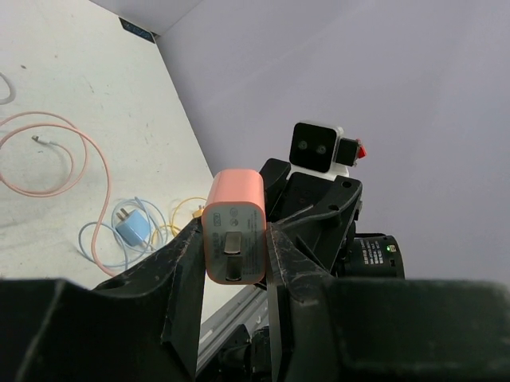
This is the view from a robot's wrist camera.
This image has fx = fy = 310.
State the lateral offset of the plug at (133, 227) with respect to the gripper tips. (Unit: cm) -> 17.5 cm left.
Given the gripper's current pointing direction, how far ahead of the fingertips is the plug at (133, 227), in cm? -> Approximately 18.3 cm.
